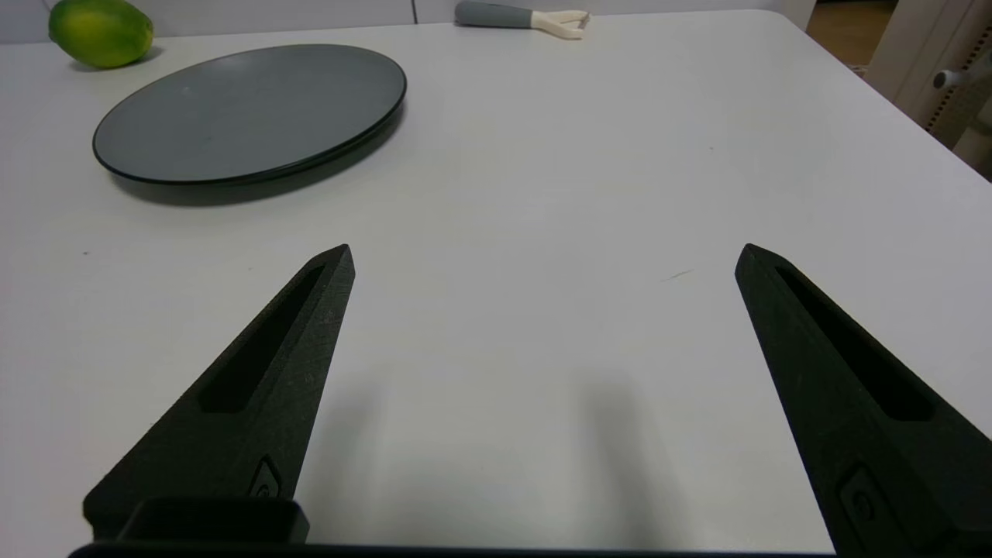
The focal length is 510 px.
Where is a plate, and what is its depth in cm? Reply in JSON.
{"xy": [248, 112], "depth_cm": 39.5}
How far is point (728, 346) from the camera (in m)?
0.217
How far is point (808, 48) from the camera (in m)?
0.467
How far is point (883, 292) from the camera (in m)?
0.239
